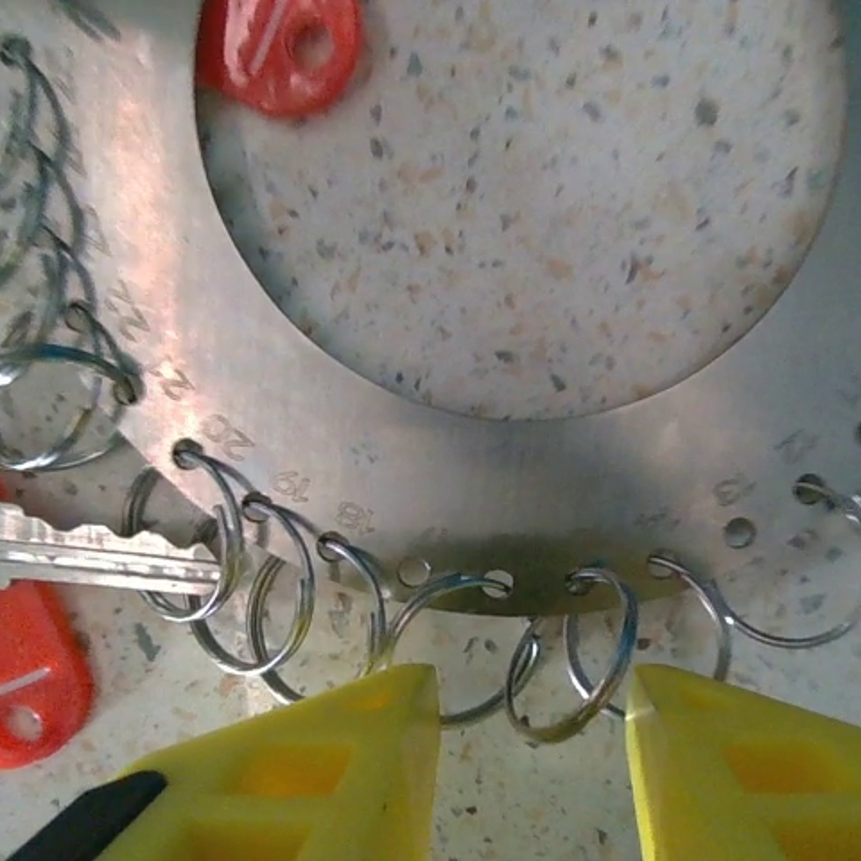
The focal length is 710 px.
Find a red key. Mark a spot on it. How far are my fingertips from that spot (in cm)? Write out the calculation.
Where the fingertips would meet: pixel (531, 698), depth ≈ 9.3 cm
Red key: pixel (280, 58), depth ≈ 9.4 cm
Forward = object depth - fingertip depth = 9.4 - 9.3 = 0.1 cm
Right of the fingertips ≈ -3.4 cm
Down from the fingertips ≈ -8.6 cm
Distance = √(forward² + right² + down²) = √(0.1² + (-3.4)² + (-8.6)²) = 9.2 cm
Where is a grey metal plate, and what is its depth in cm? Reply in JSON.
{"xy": [537, 501], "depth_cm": 9.8}
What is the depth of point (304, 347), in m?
0.094
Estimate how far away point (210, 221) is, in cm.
9.5
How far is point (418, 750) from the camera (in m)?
0.079
